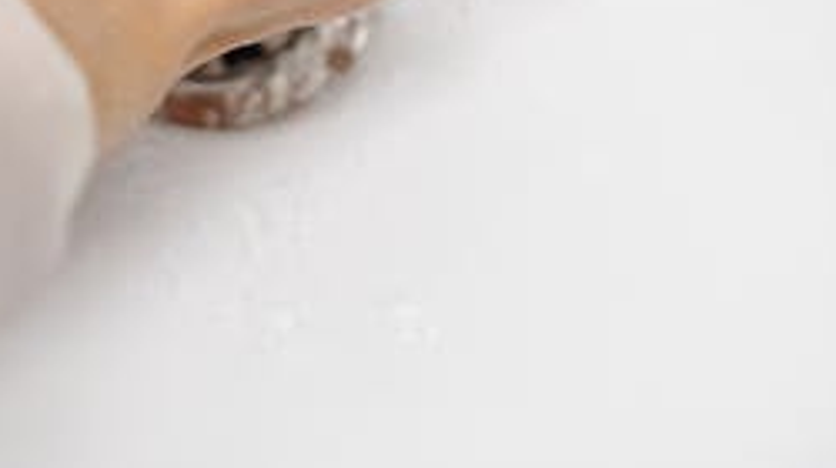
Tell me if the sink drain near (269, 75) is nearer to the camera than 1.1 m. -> yes
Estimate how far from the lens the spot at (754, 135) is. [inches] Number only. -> 30
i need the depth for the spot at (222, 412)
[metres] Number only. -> 0.71
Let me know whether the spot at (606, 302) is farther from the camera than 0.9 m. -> no
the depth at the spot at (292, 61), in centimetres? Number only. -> 76
